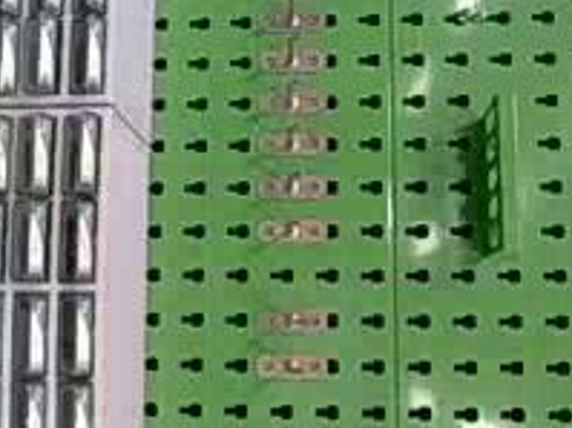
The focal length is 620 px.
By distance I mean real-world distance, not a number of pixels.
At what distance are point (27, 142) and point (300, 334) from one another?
34.4 cm

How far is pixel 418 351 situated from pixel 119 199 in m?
0.356

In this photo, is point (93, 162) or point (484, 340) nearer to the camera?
point (93, 162)

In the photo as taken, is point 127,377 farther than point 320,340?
No

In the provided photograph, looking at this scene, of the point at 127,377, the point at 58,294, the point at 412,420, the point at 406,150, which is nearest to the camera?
the point at 58,294

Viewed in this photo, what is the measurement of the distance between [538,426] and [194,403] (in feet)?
1.225

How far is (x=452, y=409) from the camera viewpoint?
0.666 m

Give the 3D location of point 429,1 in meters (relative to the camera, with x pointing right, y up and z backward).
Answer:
(0.167, 0.247, -0.745)

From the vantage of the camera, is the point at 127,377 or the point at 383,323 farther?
the point at 383,323

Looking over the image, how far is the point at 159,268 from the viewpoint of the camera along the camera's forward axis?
70.1cm

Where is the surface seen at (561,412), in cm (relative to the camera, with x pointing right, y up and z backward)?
(30.2, -21.8, -67.9)

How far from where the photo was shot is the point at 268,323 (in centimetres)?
68.6

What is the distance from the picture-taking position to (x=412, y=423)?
0.663m

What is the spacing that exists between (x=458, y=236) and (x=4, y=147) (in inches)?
18.73

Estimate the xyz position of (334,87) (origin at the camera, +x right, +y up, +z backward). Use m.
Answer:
(0.055, 0.145, -0.730)

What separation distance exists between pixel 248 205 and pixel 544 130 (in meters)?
0.344

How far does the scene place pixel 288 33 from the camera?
0.742 meters

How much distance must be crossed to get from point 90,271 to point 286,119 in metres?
0.297

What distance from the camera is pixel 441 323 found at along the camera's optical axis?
26.84 inches

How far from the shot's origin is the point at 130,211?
2.081ft

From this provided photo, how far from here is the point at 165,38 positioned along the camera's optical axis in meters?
0.746

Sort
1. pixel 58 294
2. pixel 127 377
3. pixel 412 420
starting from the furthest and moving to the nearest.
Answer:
pixel 412 420, pixel 127 377, pixel 58 294

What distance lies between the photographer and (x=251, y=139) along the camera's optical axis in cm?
72.2
